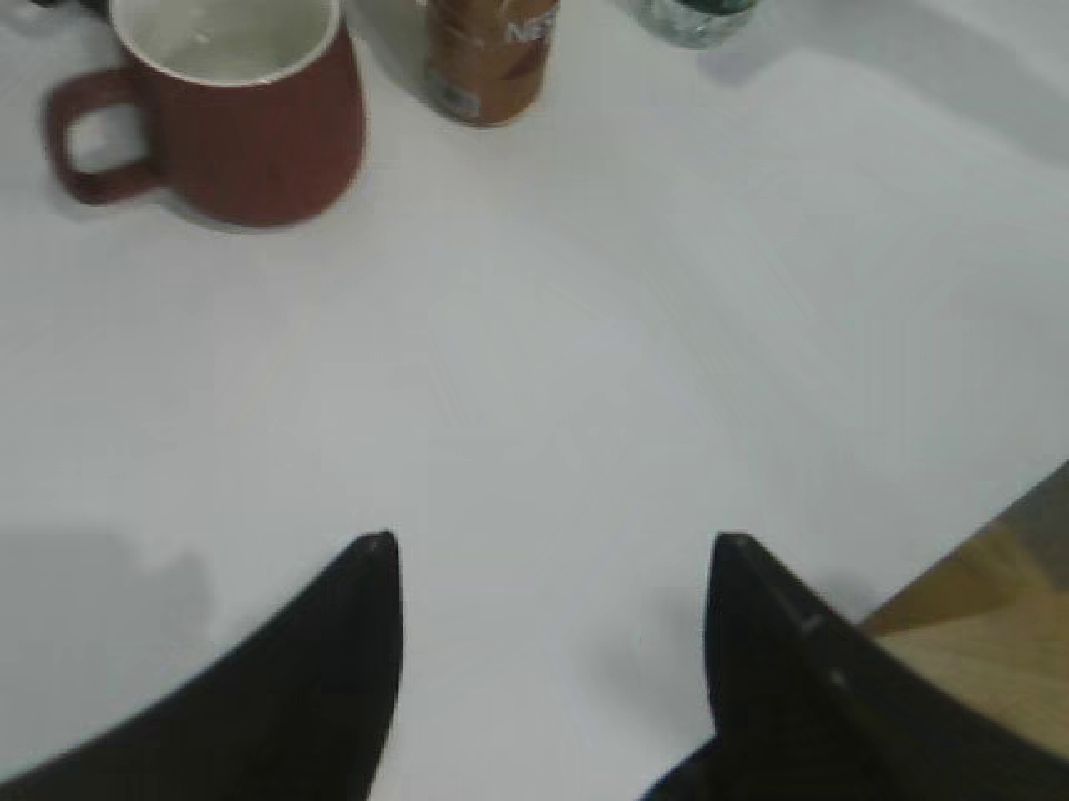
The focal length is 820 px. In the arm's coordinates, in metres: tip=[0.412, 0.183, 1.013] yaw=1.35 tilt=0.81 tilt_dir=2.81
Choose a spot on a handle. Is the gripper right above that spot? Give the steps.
Handle: pixel (102, 90)
Spot straight below the gripper: (484, 693)
Gap right in the picture ≈ -0.148 m
Gap up in the picture ≈ 0.197 m
Picture right, in the arm's axes = (cos(yaw), sin(yaw)) = (cos(1.35), sin(1.35)) = (0.219, 0.976)
Picture up, in the arm's axes = (-sin(yaw), cos(yaw)) = (-0.976, 0.219)
Move = gap right × picture right + gap up × picture up = -0.148 × (0.219, 0.976) + 0.197 × (-0.976, 0.219) = (-0.225, -0.101) m
New position = tip + move = (0.412, 0.183) + (-0.225, -0.101) = (0.187, 0.082) m
Length of the move = √((-0.225)² + (-0.101)²) = 0.247 m
Lined up (within 0.02 m)? 0.247 ≥ 0.02, so no
